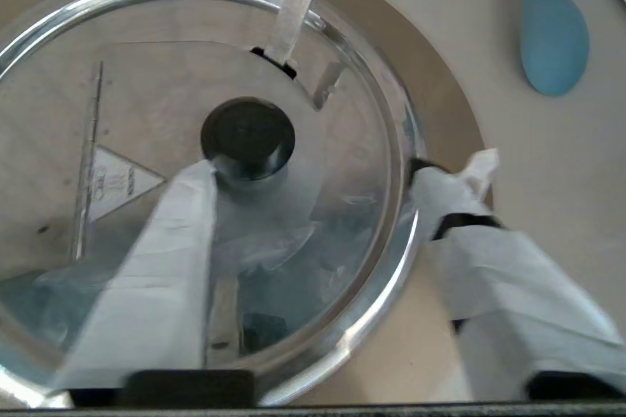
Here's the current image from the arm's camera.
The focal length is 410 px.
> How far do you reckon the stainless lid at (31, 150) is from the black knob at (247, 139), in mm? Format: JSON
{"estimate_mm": 112}
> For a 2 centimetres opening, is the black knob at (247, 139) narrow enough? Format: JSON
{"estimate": false}
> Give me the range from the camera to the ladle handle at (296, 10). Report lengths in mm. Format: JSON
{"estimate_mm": 216}
